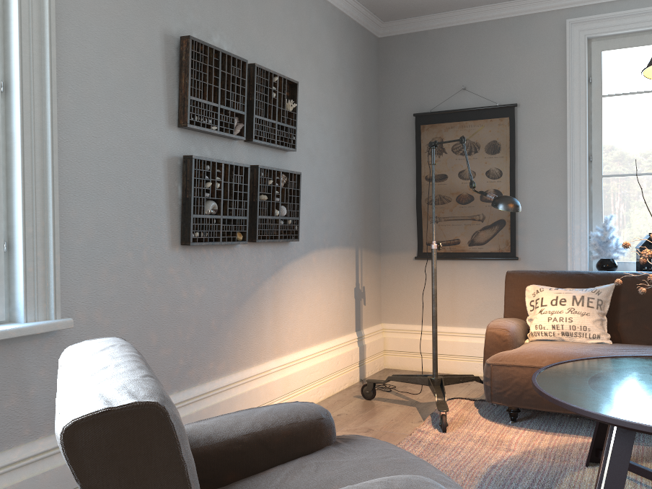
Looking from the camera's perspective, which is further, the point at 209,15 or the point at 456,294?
the point at 456,294

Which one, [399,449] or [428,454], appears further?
[428,454]

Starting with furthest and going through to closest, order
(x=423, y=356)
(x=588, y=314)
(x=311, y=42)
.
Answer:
(x=423, y=356) > (x=311, y=42) > (x=588, y=314)

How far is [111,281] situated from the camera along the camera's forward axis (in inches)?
102

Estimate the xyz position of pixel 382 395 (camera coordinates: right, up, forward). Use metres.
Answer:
(0.38, -1.00, 4.24)

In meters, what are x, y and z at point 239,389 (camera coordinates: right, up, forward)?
(-0.45, -0.75, 3.34)

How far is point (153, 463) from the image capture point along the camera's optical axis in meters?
1.07

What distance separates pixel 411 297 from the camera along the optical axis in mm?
5043

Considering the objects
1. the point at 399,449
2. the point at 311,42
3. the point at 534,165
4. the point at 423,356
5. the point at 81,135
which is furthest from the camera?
the point at 423,356

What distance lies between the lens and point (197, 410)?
302 cm

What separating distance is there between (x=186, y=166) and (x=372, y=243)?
232 cm

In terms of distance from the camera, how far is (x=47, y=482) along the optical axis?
7.43 ft

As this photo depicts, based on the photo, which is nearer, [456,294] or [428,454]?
[428,454]

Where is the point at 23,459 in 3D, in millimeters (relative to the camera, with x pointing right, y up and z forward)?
(-1032, -735, 2203)

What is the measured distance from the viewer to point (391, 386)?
14.8ft

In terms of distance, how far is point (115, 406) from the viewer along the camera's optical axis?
1.06 metres

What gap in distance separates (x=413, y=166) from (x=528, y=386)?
2.19 metres

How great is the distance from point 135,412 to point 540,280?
11.1ft

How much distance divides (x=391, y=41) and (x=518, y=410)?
119 inches

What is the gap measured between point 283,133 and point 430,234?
1.72 meters

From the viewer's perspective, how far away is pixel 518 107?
4643 millimetres

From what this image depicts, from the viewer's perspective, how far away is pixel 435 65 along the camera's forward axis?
16.2 feet

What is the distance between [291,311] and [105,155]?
165cm
